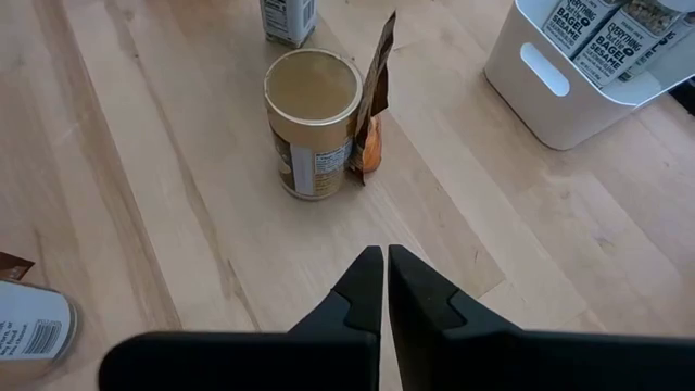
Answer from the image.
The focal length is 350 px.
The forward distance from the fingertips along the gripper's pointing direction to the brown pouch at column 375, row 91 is 0.12 m.
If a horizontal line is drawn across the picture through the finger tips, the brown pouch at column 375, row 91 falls above it.
